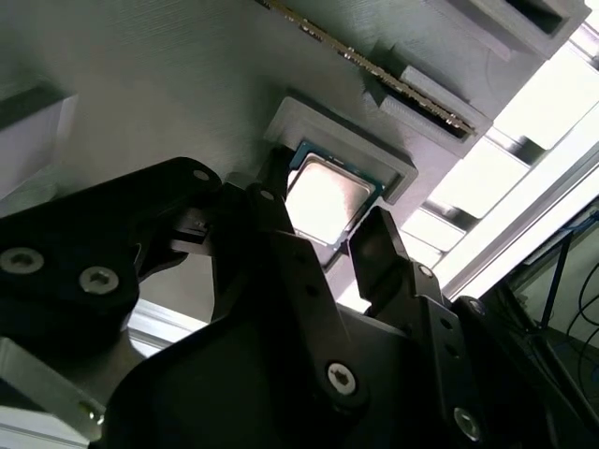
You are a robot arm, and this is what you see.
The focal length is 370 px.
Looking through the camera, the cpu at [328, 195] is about 0.144 metres away.
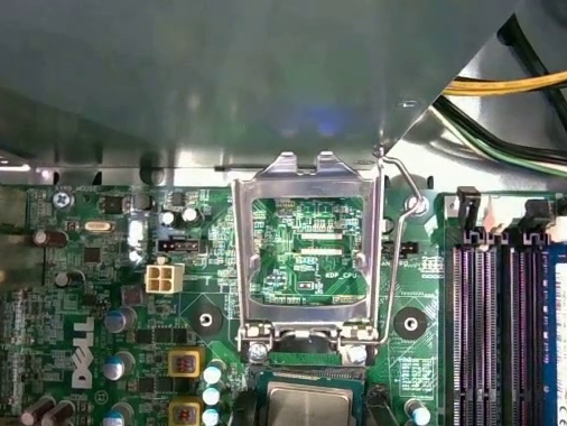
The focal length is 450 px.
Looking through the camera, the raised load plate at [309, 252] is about 0.164 metres away.
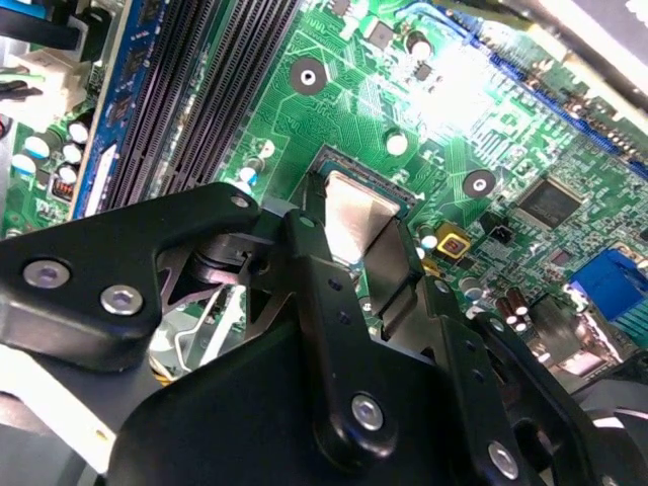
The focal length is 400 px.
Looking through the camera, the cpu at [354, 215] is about 0.154 metres away.
